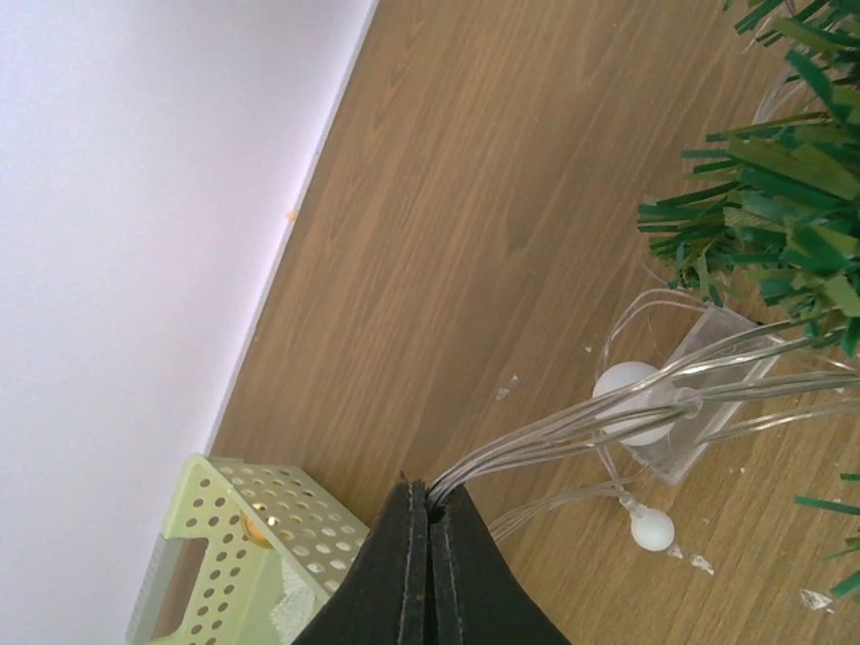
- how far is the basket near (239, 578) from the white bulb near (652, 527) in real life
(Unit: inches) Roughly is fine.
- roughly 12 inches
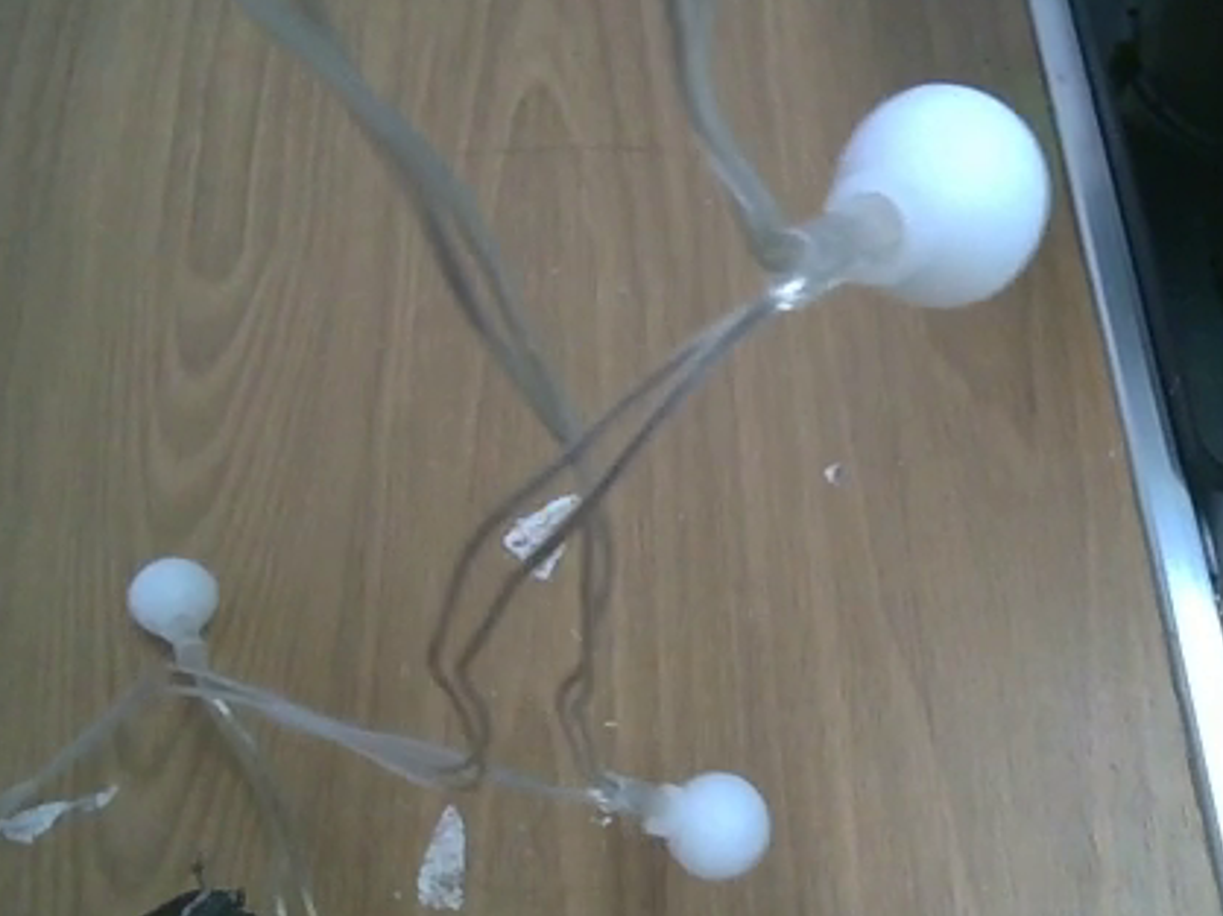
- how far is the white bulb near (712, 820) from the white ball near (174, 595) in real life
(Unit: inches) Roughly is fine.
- roughly 5 inches
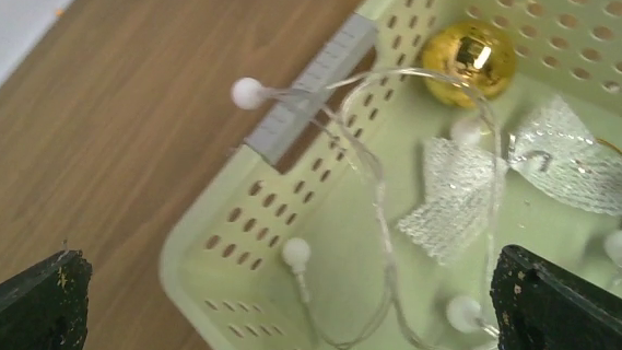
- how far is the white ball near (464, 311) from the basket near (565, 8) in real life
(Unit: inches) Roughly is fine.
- roughly 6 inches
